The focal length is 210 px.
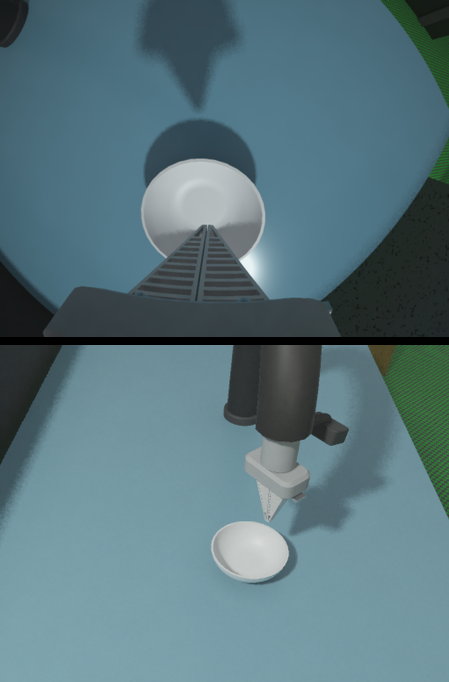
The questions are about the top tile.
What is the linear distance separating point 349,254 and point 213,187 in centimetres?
23.1

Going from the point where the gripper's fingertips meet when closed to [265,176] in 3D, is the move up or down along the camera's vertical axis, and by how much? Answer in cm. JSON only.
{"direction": "up", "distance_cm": 3.5}

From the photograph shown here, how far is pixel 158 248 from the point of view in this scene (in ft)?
0.706

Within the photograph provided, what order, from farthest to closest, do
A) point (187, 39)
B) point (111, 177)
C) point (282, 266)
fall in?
point (282, 266) > point (111, 177) > point (187, 39)

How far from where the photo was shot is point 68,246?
0.259 meters

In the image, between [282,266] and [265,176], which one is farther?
[282,266]

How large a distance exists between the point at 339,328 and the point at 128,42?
2.399 feet

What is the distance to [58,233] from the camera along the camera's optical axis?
25.5 centimetres

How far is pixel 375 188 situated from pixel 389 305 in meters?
0.362

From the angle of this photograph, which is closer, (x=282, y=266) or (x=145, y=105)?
(x=145, y=105)

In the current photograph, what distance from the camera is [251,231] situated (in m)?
0.226

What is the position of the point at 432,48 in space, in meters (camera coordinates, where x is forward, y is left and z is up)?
(0.855, -1.536, 0.883)

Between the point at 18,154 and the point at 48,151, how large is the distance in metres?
0.083

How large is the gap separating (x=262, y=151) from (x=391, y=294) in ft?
1.652

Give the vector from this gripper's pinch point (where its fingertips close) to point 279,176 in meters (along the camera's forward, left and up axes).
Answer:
(0.096, -0.075, 0.034)

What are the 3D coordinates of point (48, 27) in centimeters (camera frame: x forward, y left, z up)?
(18.8, 25.7, 20.6)

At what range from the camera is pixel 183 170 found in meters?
0.218

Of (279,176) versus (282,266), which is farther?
(282,266)

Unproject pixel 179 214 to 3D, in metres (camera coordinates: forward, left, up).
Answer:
(0.244, 0.052, -0.054)

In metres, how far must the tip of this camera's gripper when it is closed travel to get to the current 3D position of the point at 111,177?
0.161

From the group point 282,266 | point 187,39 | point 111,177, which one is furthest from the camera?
point 282,266

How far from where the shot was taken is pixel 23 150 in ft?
0.741

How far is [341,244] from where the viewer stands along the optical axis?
0.264 meters

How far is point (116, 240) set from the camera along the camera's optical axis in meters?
0.256

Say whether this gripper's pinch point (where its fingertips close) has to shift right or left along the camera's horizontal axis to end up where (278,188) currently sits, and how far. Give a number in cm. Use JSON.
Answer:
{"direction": "right", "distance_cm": 7.5}

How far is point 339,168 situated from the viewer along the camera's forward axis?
240mm

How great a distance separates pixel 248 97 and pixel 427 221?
1.907ft
